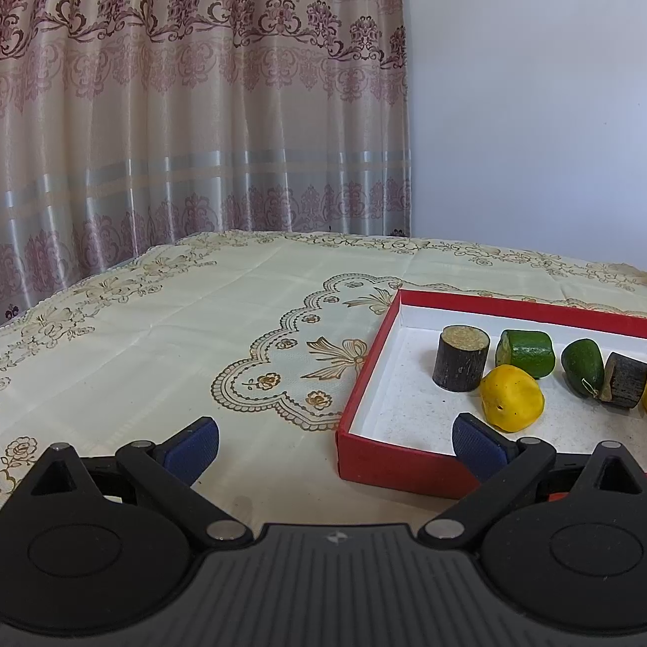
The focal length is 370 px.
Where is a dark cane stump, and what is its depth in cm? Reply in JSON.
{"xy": [461, 357], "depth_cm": 22.9}
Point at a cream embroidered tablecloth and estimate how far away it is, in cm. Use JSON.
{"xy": [165, 329], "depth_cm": 34.3}
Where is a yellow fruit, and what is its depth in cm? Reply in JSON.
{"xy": [510, 397], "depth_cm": 19.8}
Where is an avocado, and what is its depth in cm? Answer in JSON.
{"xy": [583, 366], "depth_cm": 22.2}
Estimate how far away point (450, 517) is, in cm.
6.3
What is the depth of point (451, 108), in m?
1.10
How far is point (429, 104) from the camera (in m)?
1.13
